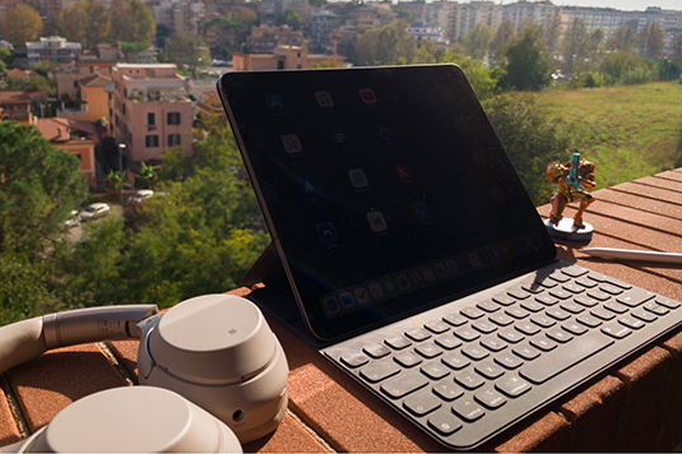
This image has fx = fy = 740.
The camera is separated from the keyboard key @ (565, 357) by 602 millimetres.
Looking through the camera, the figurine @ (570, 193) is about 729 millimetres away.
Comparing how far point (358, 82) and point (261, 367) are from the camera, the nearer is point (261, 367).
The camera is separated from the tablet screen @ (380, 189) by 640 millimetres.
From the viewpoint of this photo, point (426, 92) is 682 millimetres away.
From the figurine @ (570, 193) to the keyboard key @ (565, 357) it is 188 millimetres.
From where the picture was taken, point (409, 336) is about 606 millimetres away.
